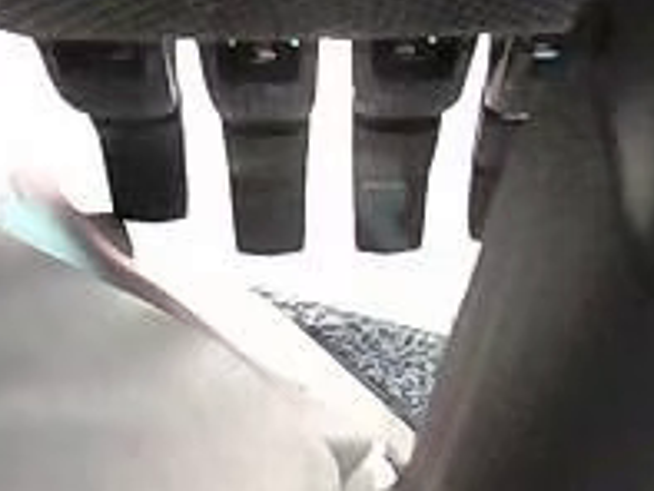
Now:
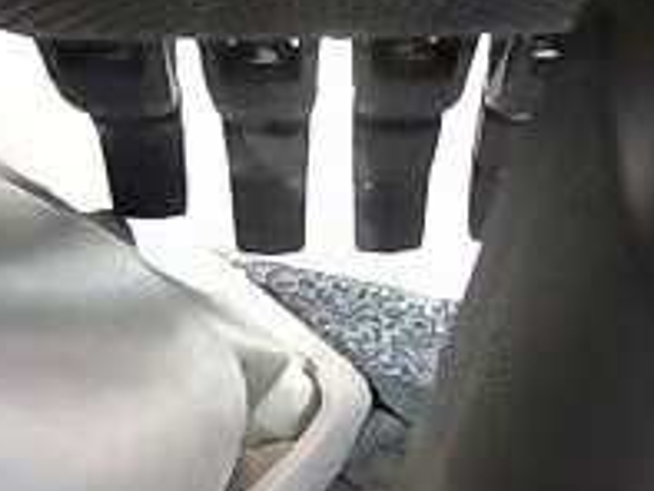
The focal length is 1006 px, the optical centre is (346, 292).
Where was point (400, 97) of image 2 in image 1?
on the gripper
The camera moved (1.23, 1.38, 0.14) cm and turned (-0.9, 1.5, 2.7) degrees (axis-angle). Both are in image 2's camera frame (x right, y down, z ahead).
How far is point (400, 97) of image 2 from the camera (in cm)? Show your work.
Match in image 1: it moves with the camera, so can't triangulate
Depth ~ 13.4 cm
